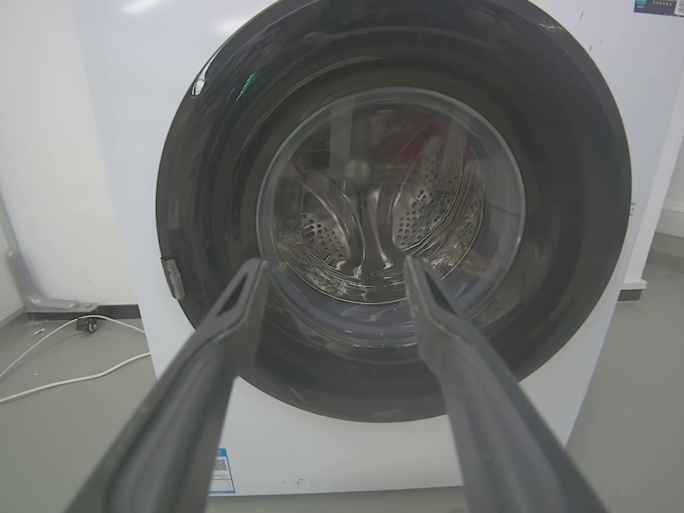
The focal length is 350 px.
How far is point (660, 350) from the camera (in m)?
0.92
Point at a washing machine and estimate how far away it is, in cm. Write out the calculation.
Position in the image: (343, 136)
Opposite edges: (128, 247), (628, 247)
Size in the image = 628 - 128 = 500 px
Real size ~ 55.2 cm
Distance from the camera = focal length * real size / size in the image = 350 * 55.2 / 500 = 38.6 cm
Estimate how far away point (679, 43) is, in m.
0.33
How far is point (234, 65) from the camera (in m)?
0.31
